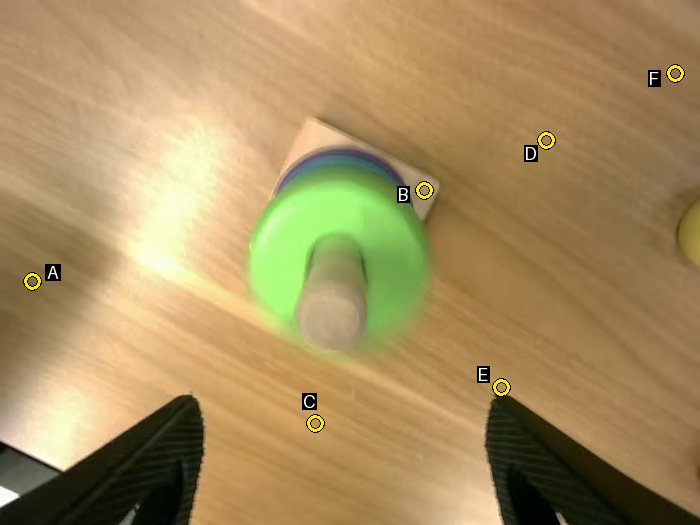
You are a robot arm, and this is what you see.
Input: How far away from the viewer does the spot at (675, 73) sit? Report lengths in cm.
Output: 23.8 cm
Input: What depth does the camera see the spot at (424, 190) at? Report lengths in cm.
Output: 23.7 cm
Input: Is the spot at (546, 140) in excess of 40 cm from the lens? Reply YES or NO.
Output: NO
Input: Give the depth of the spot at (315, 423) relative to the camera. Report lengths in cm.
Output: 29.5 cm
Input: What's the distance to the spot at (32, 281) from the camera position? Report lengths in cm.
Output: 27.3 cm
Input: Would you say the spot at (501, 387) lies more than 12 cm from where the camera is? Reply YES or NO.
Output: YES
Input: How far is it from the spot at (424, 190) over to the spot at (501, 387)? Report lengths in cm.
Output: 14.8 cm
